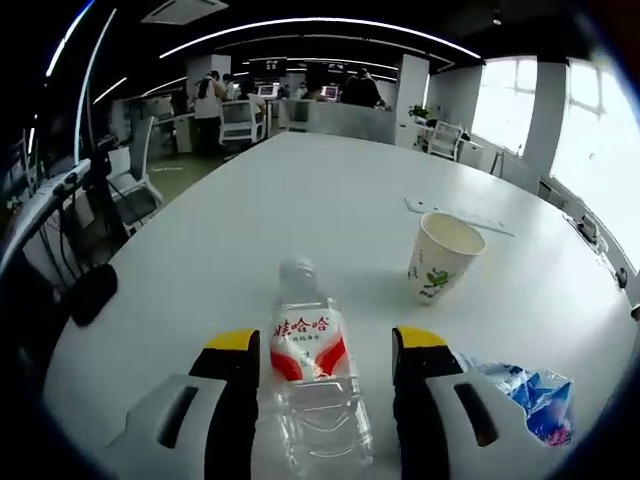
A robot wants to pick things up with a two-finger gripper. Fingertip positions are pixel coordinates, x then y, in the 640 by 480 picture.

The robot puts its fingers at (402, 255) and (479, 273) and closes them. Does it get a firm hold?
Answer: Yes

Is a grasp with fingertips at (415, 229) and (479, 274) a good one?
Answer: Yes

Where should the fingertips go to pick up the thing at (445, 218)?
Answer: [[406, 234], [478, 277]]

